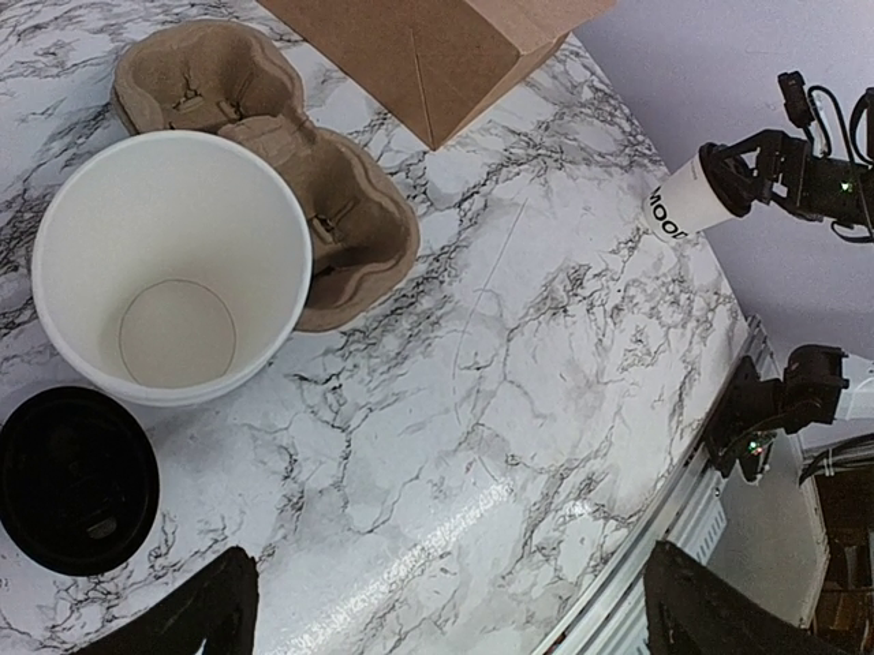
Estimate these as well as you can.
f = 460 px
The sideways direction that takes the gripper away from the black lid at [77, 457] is right.
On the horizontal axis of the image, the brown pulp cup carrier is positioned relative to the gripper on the left.
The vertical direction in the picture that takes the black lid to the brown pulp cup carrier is up.
